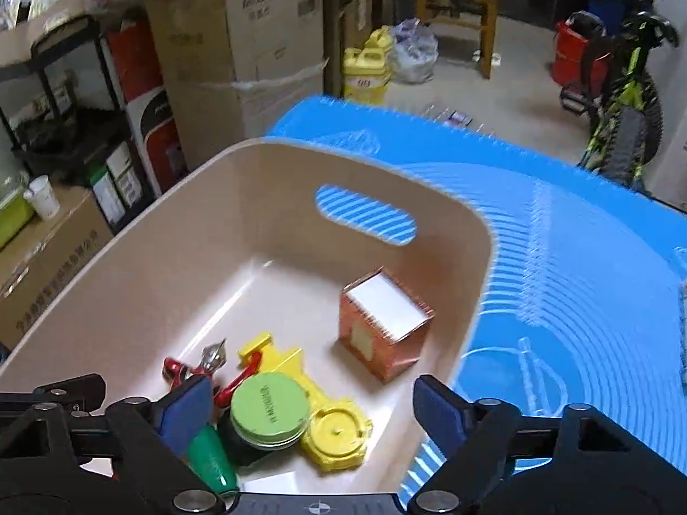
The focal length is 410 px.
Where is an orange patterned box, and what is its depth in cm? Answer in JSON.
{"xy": [385, 328], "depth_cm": 25.6}
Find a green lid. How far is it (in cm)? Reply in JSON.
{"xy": [269, 409], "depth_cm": 23.9}
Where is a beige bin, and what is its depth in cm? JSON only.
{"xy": [145, 296], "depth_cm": 26.8}
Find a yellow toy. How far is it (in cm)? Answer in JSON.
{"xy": [335, 430], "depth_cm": 24.9}
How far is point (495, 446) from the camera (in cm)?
7.5
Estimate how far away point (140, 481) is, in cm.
6.0
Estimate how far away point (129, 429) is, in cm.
7.7
